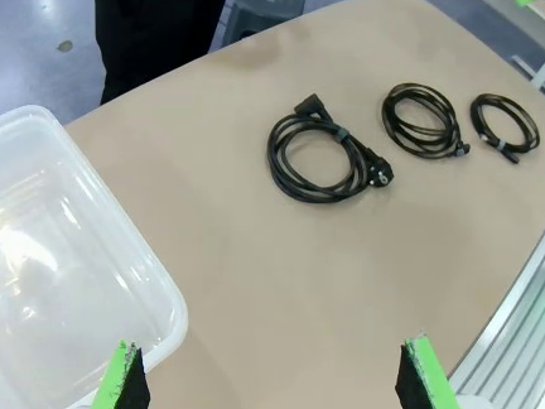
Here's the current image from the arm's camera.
(1) What is the depth value of pixel 246,150 (millimetres)?
Solution: 642 millimetres
(2) Pixel 49,366 is how far from the camera (millimetres)?
Solution: 427 millimetres
(3) Camera distance of pixel 109,133 (millimetres)?
Solution: 616 millimetres
(4) Nearer to camera: pixel 38,391, or pixel 442,234?
Solution: pixel 38,391
